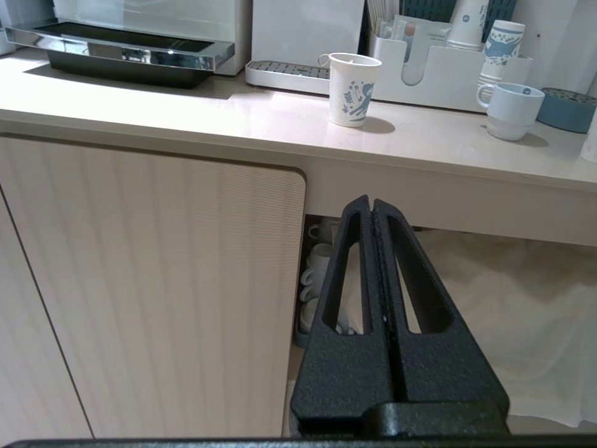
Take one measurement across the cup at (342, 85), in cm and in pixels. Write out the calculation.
Real span ≈ 10.5 cm
Edges: (332, 122), (352, 53)
Span in the image = √((352 - 332)² + (122 - 53)²) = 72 px
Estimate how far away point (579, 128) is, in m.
0.736
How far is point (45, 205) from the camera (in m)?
0.552
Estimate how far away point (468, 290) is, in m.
0.815
